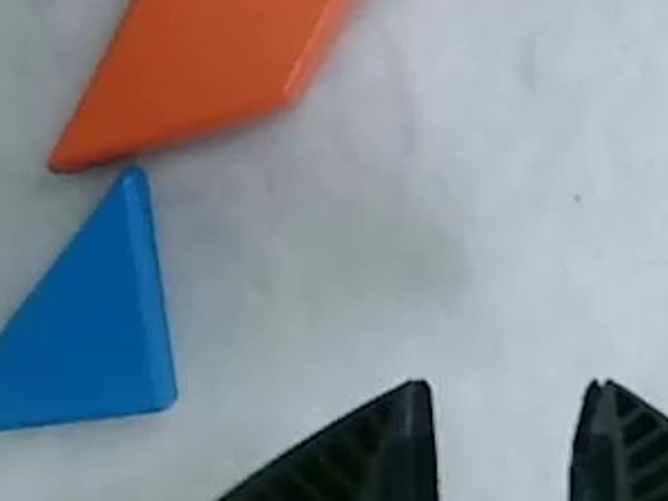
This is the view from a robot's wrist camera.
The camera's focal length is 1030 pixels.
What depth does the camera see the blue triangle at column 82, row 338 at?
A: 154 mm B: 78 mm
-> A
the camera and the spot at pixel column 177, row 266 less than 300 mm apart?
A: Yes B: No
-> A
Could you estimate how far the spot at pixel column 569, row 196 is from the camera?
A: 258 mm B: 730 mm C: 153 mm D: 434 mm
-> C
